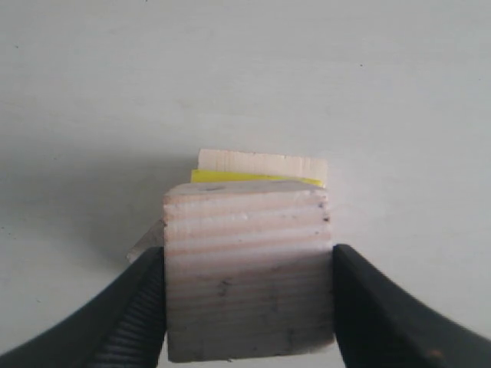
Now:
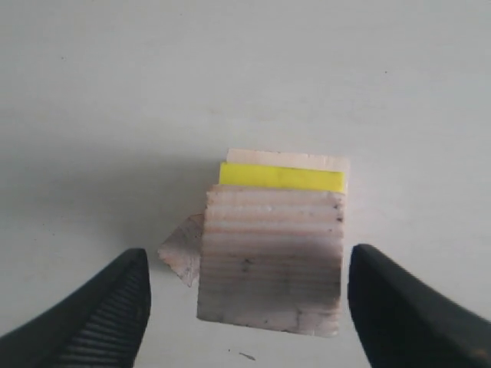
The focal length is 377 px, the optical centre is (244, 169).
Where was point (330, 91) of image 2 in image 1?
[305, 86]
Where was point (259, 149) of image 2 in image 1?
[233, 145]
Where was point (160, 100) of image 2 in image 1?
[127, 93]
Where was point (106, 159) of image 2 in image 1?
[69, 156]
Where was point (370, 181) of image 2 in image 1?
[346, 178]
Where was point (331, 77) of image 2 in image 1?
[306, 70]
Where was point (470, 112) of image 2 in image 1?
[445, 108]
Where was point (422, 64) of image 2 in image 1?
[398, 58]
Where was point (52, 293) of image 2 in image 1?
[14, 299]
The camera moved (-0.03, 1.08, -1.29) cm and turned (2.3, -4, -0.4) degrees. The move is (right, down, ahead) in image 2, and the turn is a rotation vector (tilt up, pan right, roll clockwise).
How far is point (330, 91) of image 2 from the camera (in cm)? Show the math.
Match in image 1: (305, 86)
Lens distortion: small
Without the rotation = (305, 86) rotated by (-2.3, 4, 0.4) degrees = (332, 101)
Shift in y = 101 - 91 = 10 px
Pixels from centre = 101 - 169 = -68 px
Depth = (focal length * move down - pixels from centre * move ahead) / shift = (377 * 1.08 - (-68) * (-1.29)) / 10 = (407.16 - 87.72) / 10 = 319.44 / 10 = 31.9 cm
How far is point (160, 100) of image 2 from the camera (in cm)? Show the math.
Match in image 1: (127, 93)
Lens distortion: small
Without the rotation = (127, 93) rotated by (-2.3, 4, 0.4) degrees = (156, 109)
Shift in y = 109 - 100 = 9 px, too small to triangulate
Depth by eye ≈ 35.4 cm
